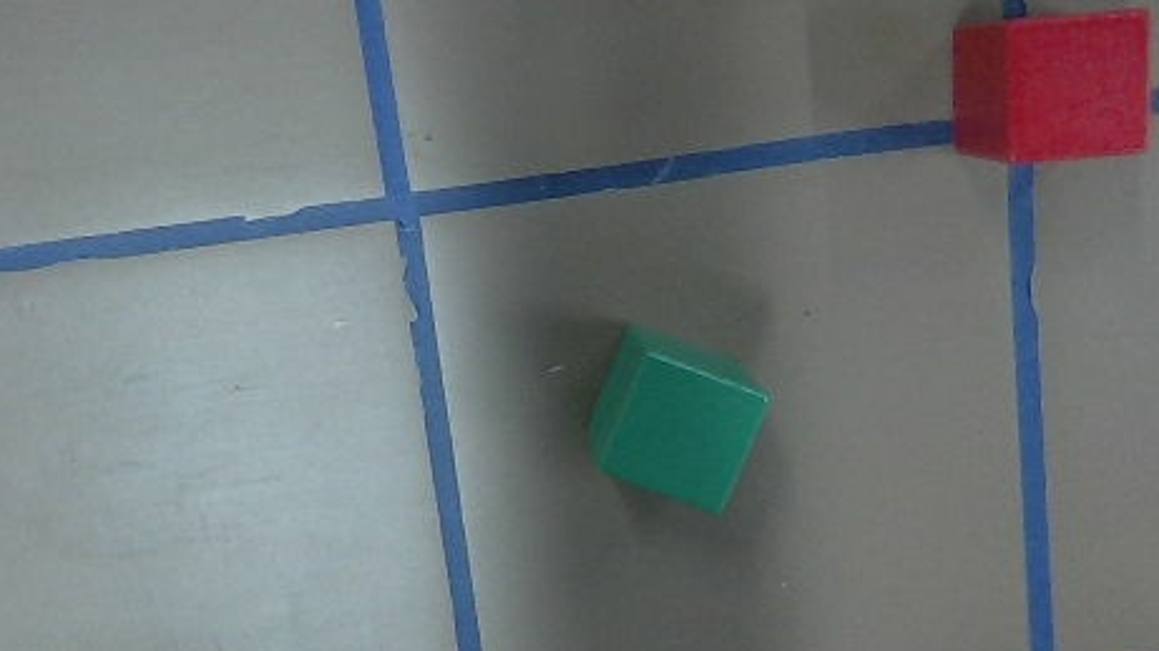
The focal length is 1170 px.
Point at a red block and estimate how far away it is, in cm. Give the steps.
Pixel: (1047, 86)
Edge pixels: (1047, 19), (1058, 159)
Span in pixels = √((1058 − 1047)² + (159 − 19)²) = 140 px
Real span ≈ 4.8 cm
Distance from the camera = focal length × real span ÷ span in pixels = 1170 × 4.8 ÷ 140 = 40.1 cm
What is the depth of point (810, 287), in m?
0.46
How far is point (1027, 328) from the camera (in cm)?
46.5
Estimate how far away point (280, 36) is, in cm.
44.7
